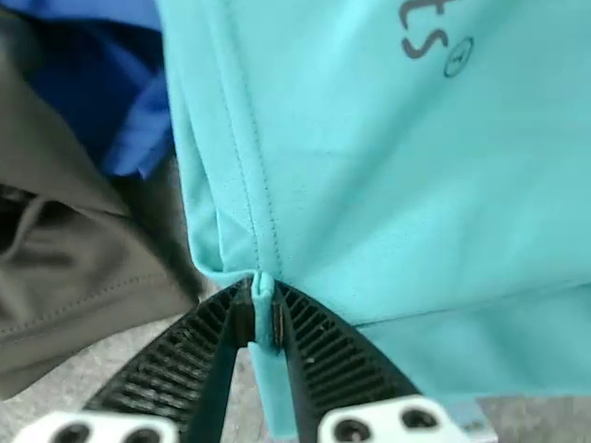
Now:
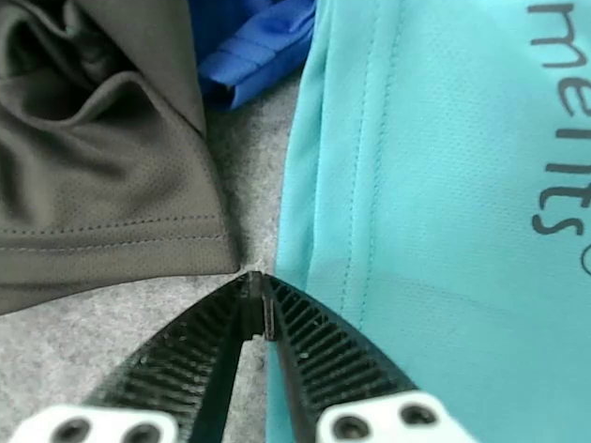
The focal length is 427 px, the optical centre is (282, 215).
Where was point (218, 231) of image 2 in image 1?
[169, 283]
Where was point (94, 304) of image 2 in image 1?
[93, 357]
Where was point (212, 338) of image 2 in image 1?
on the gripper
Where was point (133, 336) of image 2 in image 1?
hidden
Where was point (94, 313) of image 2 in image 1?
[95, 363]
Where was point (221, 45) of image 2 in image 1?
[115, 138]
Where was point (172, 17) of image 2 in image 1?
[59, 155]
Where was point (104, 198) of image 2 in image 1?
[66, 283]
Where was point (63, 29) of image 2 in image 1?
out of view
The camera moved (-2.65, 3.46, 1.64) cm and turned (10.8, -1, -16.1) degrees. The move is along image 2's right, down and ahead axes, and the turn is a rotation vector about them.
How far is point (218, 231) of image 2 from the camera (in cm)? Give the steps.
Match in image 1: (169, 283)
Lens distortion: small
Corrected for the turn = (169, 283) rotated by (-10.8, 1, 16.1) degrees = (146, 332)
Shift in y = 332 - 231 = 101 px
Pixels from centre = 332 - 215 = 117 px
Depth = (focal length · move down - pixels from centre · move ahead) / shift = (427 · 3.46 - 117 · 1.64) / 101 = (1477.42 - 191.88) / 101 = 1285.54 / 101 = 12.7 cm
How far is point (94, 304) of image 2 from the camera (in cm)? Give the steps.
Match in image 1: (93, 357)
Lens distortion: small
Corrected for the turn = (93, 357) rotated by (-10.8, 1, 16.1) degrees = (43, 387)
Shift in y = 387 - 304 = 83 px
Pixels from centre = 387 - 215 = 172 px
Depth = (focal length · move down - pixels from centre · move ahead) / shift = (427 · 3.46 - 172 · 1.64) / 83 = (1477.42 - 282.08) / 83 = 1195.34 / 83 = 14.4 cm
